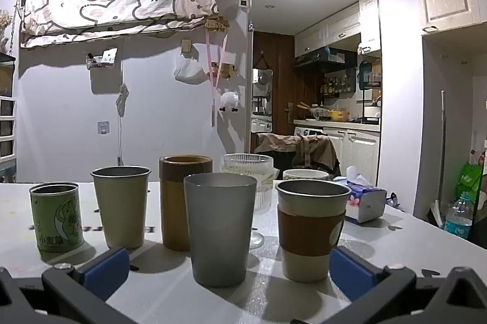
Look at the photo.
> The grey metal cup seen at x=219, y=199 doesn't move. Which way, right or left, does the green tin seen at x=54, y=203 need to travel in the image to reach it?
Right.
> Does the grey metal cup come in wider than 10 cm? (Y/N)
N.
